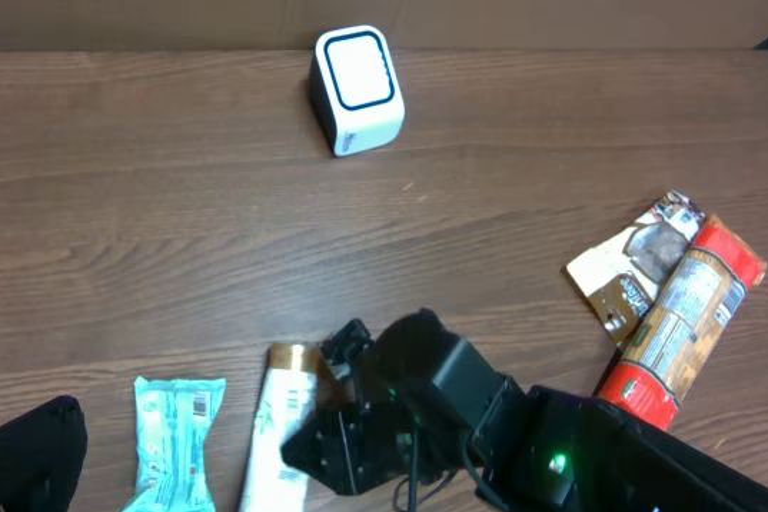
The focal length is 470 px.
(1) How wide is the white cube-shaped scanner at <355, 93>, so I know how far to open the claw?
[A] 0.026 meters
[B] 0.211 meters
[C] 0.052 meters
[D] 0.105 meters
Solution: [D] 0.105 meters
